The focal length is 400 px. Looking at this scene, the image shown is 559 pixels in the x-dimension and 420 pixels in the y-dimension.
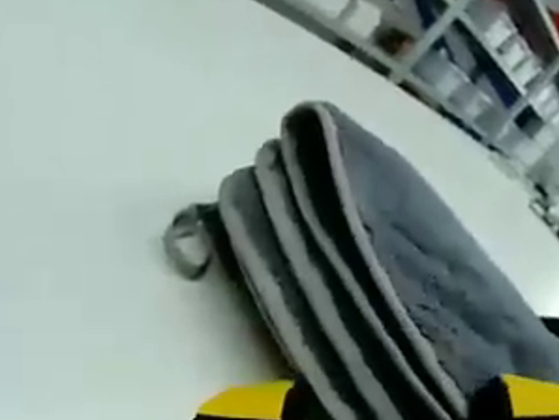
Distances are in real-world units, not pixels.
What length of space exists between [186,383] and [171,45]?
0.287 meters

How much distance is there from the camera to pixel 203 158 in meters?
0.229

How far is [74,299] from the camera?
12.1cm

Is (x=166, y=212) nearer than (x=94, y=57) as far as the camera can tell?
Yes

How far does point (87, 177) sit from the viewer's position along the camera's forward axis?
16.4 centimetres

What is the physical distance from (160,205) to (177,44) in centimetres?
21.2

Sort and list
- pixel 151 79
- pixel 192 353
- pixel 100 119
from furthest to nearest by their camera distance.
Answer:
pixel 151 79
pixel 100 119
pixel 192 353

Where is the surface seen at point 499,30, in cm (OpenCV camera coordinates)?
(152.4, -133.3, 235.7)

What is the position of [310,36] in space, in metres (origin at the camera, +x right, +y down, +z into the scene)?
(0.050, -0.362, 0.781)

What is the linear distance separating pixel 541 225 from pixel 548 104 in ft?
11.020

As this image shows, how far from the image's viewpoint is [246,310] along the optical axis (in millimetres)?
164

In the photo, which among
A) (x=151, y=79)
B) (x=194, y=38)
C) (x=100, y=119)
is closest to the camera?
(x=100, y=119)

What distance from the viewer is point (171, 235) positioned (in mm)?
161

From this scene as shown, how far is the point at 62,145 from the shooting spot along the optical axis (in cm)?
16.7

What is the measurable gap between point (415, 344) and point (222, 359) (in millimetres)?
70

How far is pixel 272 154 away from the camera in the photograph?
140mm

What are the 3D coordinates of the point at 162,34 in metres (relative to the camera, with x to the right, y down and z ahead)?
(-0.115, -0.154, 0.329)

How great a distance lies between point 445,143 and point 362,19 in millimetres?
1812

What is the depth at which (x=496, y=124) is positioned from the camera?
324.4cm

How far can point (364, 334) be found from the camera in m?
0.109

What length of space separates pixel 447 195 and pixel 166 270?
0.425 meters

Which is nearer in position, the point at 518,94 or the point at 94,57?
the point at 94,57

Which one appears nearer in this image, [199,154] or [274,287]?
[274,287]
